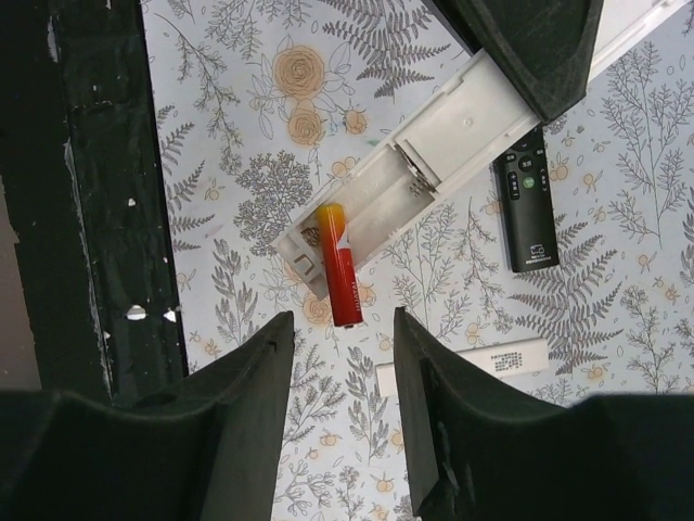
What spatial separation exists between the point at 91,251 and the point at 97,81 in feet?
0.432

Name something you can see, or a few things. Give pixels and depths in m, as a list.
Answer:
- black remote (526,206): 0.340 m

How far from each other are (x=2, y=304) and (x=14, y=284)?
0.065 ft

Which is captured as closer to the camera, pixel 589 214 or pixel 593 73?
pixel 593 73

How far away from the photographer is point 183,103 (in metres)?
0.328

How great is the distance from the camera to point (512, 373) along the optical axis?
36.9 cm

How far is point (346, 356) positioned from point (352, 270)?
22.9 centimetres

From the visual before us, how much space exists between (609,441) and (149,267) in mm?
365

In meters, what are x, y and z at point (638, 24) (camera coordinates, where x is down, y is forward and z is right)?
(-0.067, 0.117, 0.081)

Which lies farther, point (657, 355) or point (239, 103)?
point (657, 355)

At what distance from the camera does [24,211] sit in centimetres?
33.3

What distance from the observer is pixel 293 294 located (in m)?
0.355

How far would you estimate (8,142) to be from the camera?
32.5 cm

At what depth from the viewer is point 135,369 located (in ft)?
1.179

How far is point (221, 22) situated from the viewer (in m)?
0.320

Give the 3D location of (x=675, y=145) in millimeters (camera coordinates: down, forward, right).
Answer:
(-100, 353, 275)

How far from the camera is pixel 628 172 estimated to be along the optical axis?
0.354 meters

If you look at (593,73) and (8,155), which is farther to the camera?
(8,155)
